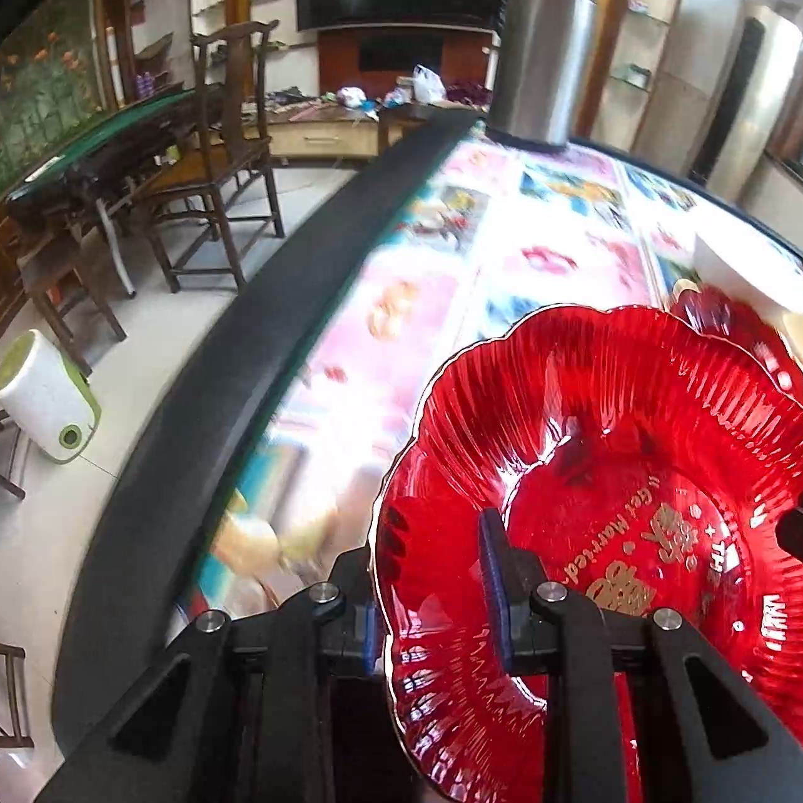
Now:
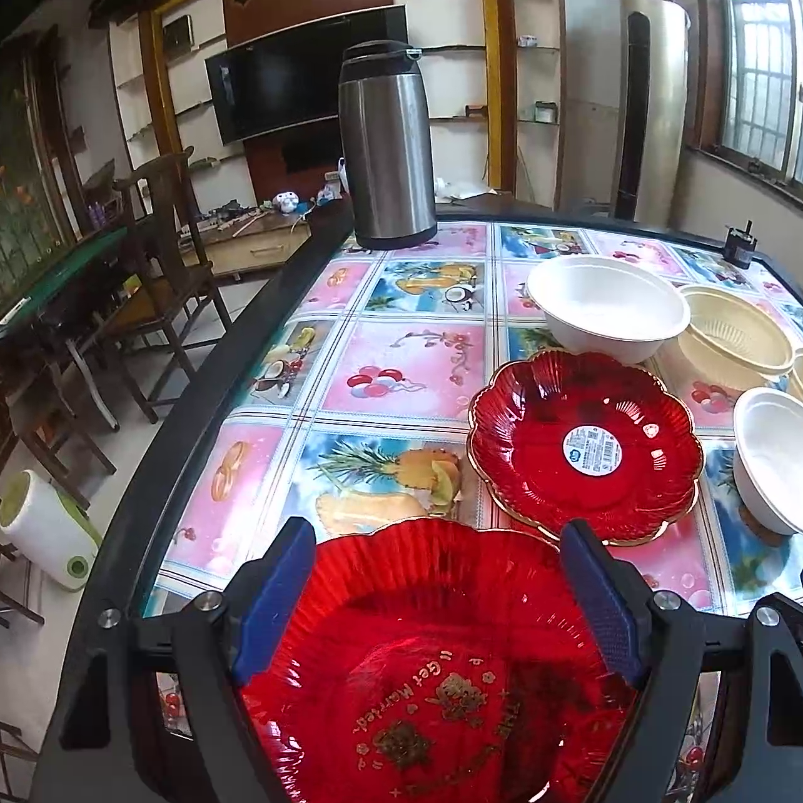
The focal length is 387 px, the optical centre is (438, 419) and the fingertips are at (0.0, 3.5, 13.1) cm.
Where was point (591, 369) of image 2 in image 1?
[741, 315]
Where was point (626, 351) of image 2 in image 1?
[769, 309]
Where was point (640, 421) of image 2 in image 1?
[772, 371]
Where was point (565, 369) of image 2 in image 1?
[725, 307]
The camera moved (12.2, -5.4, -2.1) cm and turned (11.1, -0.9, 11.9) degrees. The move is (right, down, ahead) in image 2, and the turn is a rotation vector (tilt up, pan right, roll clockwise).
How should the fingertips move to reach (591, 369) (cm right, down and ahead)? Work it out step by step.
Match in image 1: (741, 315)
Lens distortion: too large to triangulate
Depth by eye ≈ 28.5 cm
Right of the camera ≈ 12.0 cm
Down from the camera ≈ -3.9 cm
Offset = (right, down, depth) - fingertips = (12.0, -3.9, 28.5) - (0.0, 3.5, 13.1) = (12.0, -7.4, 15.4) cm
Between the fingers? no
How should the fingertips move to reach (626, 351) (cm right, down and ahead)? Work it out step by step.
Match in image 1: (769, 309)
Lens distortion: too large to triangulate
Depth by eye ≈ 27.1 cm
Right of the camera ≈ 14.6 cm
Down from the camera ≈ -5.3 cm
Offset = (right, down, depth) - fingertips = (14.6, -5.3, 27.1) - (0.0, 3.5, 13.1) = (14.6, -8.8, 14.0) cm
Between the fingers? no
